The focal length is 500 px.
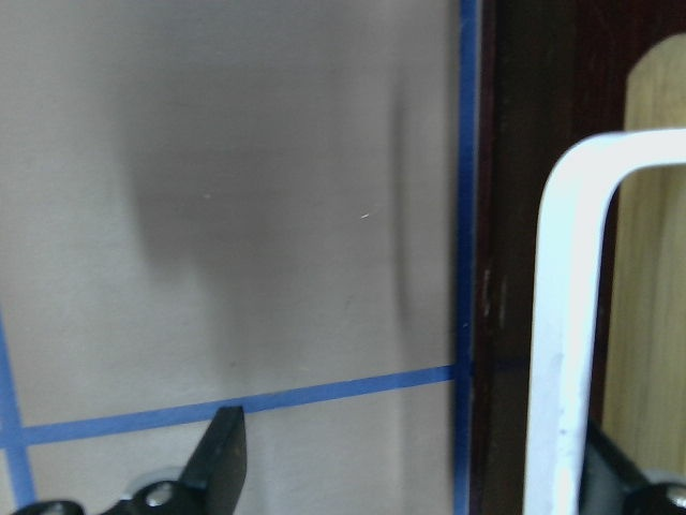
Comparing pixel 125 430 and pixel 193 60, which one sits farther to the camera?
pixel 125 430

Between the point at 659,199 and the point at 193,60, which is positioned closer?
the point at 659,199

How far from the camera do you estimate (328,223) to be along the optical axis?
0.259m

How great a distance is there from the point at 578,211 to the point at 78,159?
204mm

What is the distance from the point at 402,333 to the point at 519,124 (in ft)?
0.414

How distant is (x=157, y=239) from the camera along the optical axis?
0.237 m

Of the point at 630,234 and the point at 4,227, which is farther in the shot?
the point at 4,227

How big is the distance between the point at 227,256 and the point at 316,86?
0.311 ft

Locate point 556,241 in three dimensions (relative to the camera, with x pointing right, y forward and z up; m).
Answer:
(0.058, 0.138, 0.005)

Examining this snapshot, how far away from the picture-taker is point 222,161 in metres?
0.238

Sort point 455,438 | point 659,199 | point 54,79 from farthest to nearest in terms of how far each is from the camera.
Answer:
point 455,438
point 54,79
point 659,199

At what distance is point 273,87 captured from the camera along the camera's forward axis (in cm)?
23.9

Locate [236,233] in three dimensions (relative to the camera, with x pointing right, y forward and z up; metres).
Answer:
(-0.054, 0.247, 0.013)

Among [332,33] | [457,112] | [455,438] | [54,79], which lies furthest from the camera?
[455,438]

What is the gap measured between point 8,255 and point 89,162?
2.17 inches

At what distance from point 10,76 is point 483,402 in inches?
11.34

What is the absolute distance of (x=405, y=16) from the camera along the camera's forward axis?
250mm

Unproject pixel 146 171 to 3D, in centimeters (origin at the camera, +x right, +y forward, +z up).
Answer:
(-9.2, 23.0, 4.1)

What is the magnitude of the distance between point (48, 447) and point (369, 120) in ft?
0.743

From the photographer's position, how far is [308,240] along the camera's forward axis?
257mm

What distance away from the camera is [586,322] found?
0.132 metres

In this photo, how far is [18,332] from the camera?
0.228m

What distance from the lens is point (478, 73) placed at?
262 millimetres
